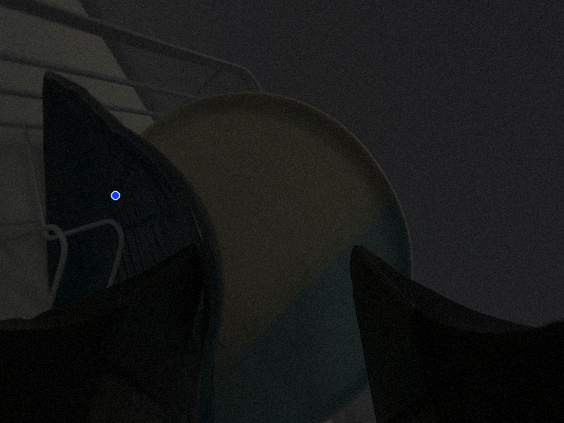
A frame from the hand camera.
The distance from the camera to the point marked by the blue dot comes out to 15.8cm.
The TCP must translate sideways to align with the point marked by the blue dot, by 7.5cm left.
